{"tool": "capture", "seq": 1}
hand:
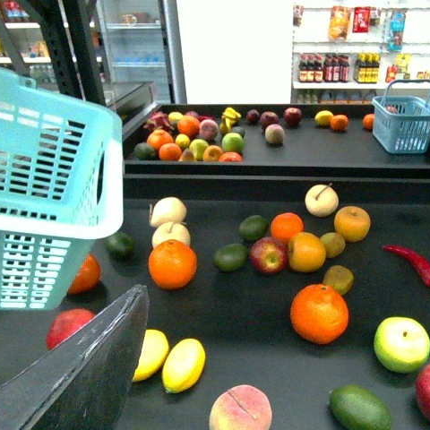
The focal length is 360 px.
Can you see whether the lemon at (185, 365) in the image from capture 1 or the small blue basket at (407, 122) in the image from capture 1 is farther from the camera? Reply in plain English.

Of the lemon at (185, 365) in the image from capture 1 and the small blue basket at (407, 122) in the image from capture 1, the one with the larger depth is the small blue basket.

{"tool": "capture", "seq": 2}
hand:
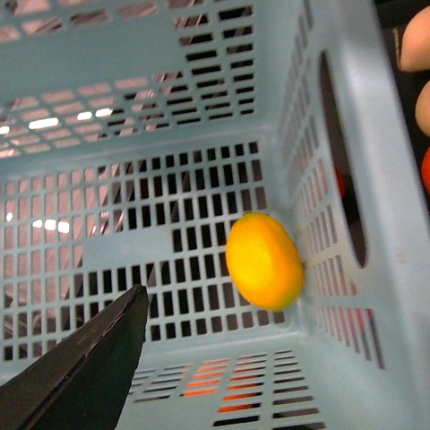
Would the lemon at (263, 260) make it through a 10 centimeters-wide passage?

Yes.

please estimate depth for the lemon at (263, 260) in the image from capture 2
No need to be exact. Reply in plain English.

The z-distance from the camera to the lemon at (263, 260) in the image from capture 2 is 28 centimeters.

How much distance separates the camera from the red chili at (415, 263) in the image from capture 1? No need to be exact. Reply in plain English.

The camera's distance to the red chili at (415, 263) in the image from capture 1 comes out to 78 centimeters.

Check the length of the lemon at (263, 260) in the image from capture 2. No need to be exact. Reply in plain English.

The maximum extent of the lemon at (263, 260) in the image from capture 2 is roughly 8 centimeters.

